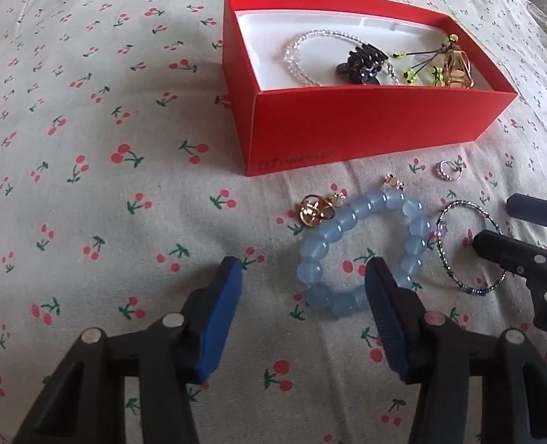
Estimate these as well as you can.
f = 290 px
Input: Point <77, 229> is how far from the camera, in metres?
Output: approximately 0.117 metres
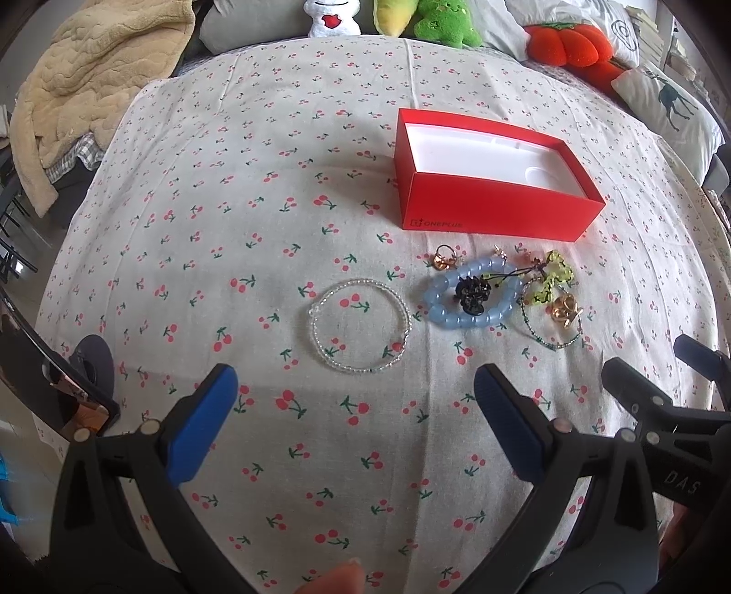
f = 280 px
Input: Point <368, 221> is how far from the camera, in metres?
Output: approximately 0.208 metres
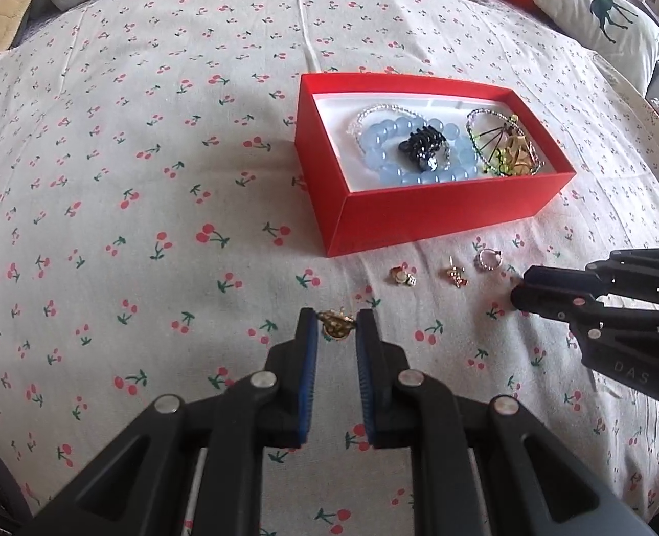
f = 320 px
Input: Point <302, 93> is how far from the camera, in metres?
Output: approximately 0.159 metres
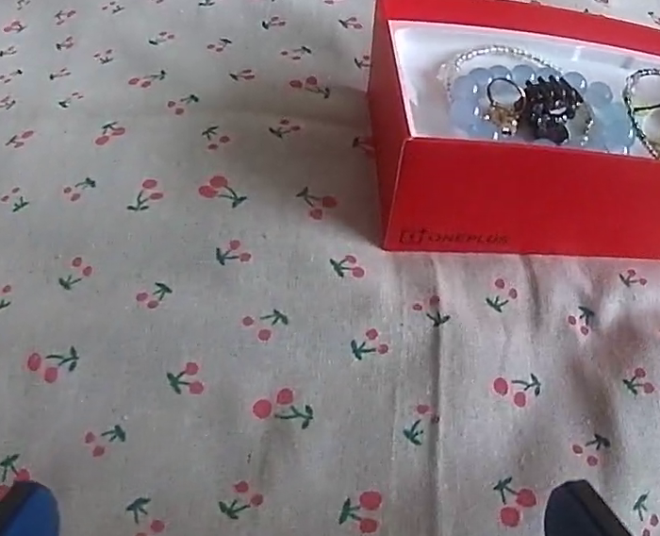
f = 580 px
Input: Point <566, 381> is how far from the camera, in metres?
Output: approximately 0.186 metres
